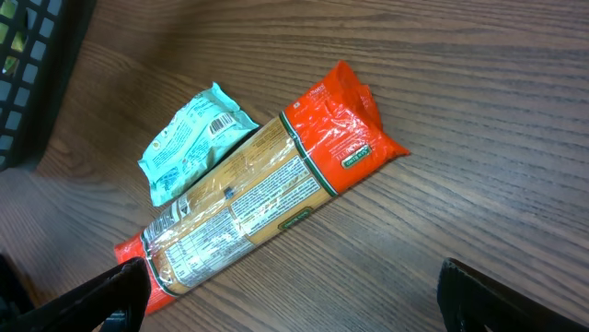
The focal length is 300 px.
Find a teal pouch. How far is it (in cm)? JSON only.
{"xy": [207, 127], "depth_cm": 29.4}
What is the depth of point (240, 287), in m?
0.276
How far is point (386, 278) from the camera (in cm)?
22.3
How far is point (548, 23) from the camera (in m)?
0.210
